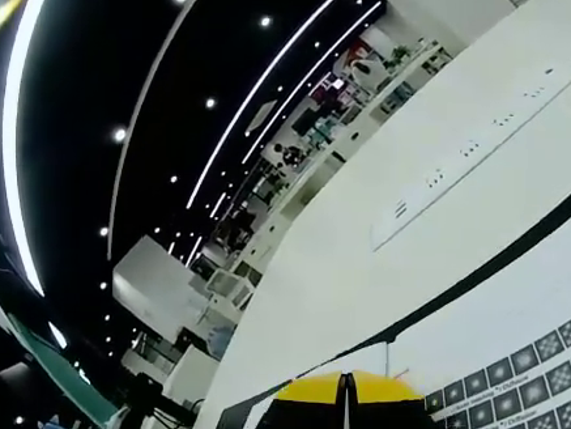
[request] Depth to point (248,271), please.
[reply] Point (248,271) is at a depth of 3.099 m.
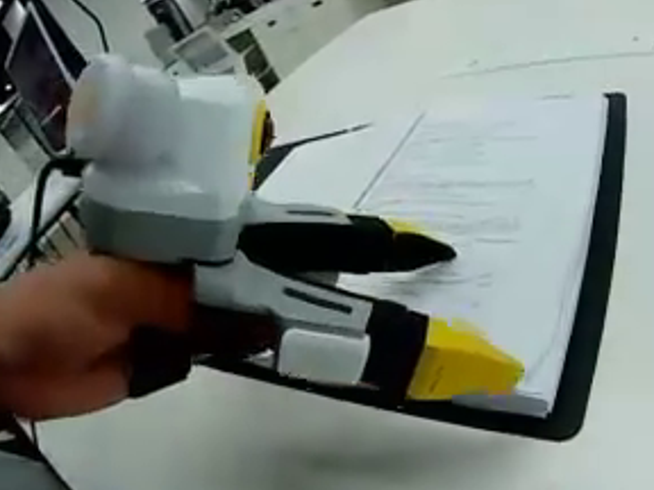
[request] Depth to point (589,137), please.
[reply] Point (589,137) is at a depth of 0.312 m.
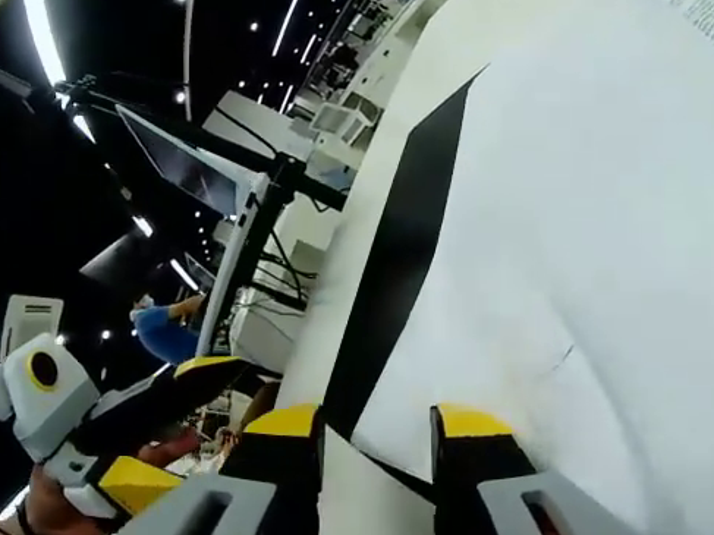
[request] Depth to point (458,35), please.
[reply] Point (458,35) is at a depth of 0.356 m.
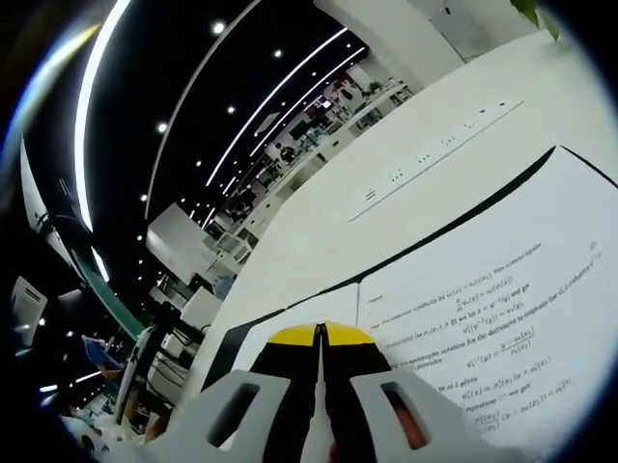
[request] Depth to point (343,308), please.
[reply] Point (343,308) is at a depth of 0.160 m.
